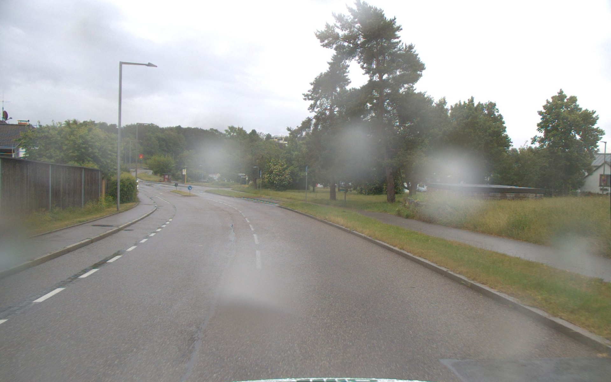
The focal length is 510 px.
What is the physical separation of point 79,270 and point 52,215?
37.2 ft

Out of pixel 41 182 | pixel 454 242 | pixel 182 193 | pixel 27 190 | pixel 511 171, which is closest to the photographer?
pixel 454 242

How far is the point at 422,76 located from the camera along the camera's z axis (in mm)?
36610

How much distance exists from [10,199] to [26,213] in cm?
160

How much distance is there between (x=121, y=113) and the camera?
95.4 feet

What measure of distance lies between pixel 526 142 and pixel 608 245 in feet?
116

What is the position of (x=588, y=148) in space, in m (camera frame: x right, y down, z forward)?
(25.15, -3.41, 46.50)

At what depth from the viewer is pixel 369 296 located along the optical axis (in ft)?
24.7

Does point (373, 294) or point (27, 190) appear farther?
point (27, 190)

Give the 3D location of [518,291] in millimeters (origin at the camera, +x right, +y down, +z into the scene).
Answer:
(2901, 1378, 7160)

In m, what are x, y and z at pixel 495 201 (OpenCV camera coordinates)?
(7.97, 0.57, 22.09)

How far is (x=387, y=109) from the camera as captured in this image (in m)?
42.4

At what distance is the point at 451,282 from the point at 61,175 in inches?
797

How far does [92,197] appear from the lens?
2872cm

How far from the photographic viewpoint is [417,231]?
1710 centimetres

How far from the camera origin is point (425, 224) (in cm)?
2101

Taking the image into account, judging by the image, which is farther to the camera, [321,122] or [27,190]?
[321,122]

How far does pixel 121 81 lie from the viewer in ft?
94.9

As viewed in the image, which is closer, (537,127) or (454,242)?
(454,242)

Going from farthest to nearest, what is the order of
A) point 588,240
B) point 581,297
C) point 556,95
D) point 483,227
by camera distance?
point 556,95 > point 483,227 > point 588,240 > point 581,297

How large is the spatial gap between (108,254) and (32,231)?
541 cm

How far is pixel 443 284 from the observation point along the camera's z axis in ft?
27.6

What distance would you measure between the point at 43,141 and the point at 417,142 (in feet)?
89.3
